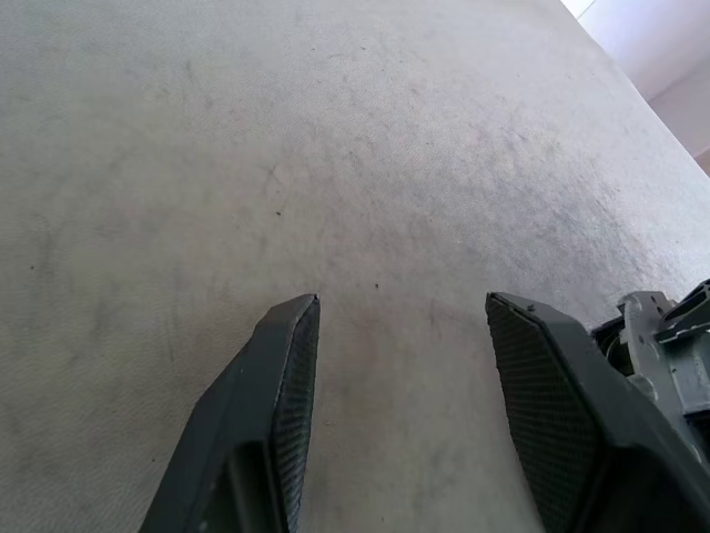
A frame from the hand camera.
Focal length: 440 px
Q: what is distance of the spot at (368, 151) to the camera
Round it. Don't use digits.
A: Fifteen centimetres.
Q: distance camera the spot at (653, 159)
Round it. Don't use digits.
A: Thirty-three centimetres.
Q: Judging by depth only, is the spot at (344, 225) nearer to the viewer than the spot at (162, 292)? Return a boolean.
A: False
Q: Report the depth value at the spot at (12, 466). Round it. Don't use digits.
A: Six centimetres.
